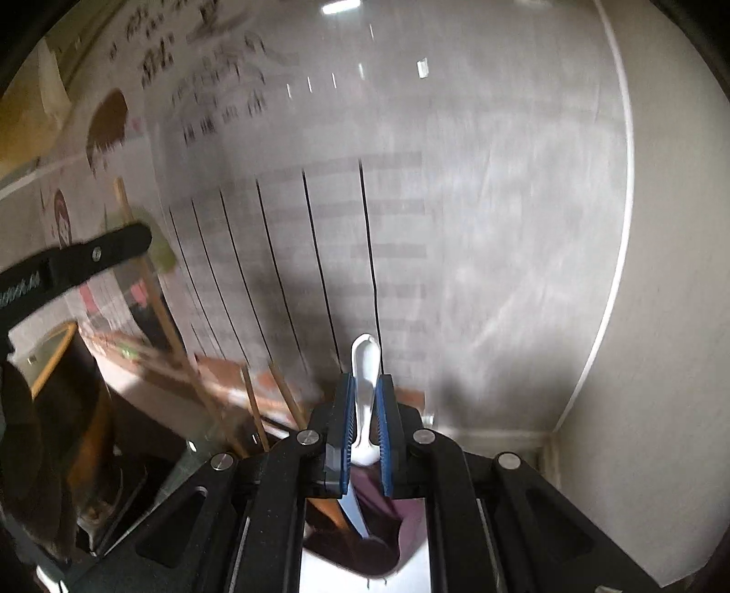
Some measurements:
Question: From the viewpoint of this shot, is the point at (338, 192) under 9 cm away? Answer yes or no.
Answer: No

Question: Is the purple holder seen at (410, 520) nearer the camera than the point at (504, 96) is? Answer yes or no.
Answer: No

Question: Who is nearer to the camera, the point at (360, 187) or the white plastic spoon seen at (365, 358)?
Answer: The white plastic spoon seen at (365, 358)

Question: whether the point at (261, 210) is farther from the viewer than the point at (528, 175)
Answer yes or no.
Answer: Yes

